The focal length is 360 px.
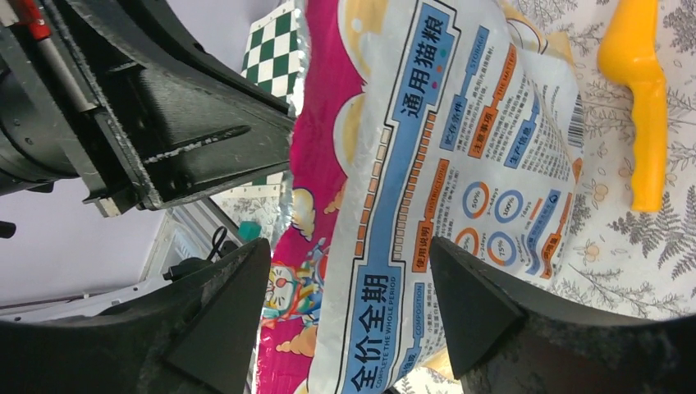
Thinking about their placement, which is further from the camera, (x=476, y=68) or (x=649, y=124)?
(x=649, y=124)

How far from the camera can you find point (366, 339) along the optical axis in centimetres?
17.3

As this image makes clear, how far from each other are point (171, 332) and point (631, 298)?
0.39 metres

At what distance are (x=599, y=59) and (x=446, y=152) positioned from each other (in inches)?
9.93

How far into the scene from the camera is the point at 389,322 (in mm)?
179

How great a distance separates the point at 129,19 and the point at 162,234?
2.360 feet

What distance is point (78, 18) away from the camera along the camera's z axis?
0.14 m

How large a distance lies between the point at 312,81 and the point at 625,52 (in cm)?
31.2

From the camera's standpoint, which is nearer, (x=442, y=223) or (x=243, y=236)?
(x=442, y=223)

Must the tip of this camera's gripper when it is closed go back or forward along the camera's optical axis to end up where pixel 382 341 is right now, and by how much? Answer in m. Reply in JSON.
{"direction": "forward", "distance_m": 0.027}

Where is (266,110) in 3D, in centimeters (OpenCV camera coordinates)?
(-3.8, -4.0, 15.8)

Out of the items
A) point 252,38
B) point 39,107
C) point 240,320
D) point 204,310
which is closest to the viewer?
point 204,310

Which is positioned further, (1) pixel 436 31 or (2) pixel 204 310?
(1) pixel 436 31

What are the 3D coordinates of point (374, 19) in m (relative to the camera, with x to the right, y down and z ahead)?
(0.010, -0.077, 0.150)

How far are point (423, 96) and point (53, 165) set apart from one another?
0.18m

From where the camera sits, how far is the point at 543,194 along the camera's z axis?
0.22 meters

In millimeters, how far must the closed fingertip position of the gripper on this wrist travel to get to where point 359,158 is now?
39

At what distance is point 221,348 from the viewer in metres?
0.09

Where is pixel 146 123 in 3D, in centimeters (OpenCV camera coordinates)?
(-9.1, -3.5, 15.7)

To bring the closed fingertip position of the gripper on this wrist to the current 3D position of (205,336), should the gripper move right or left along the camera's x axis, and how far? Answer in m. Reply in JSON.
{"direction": "left", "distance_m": 0.034}

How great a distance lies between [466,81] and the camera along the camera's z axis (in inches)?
7.14

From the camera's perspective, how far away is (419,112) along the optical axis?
0.17 meters

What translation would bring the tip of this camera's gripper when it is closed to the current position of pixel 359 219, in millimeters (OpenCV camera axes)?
(5, -10, 18)

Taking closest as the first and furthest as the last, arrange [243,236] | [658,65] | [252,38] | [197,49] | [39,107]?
1. [39,107]
2. [197,49]
3. [658,65]
4. [243,236]
5. [252,38]

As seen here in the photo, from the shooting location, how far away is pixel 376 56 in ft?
0.50

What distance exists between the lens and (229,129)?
0.16m

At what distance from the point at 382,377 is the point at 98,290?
0.79m
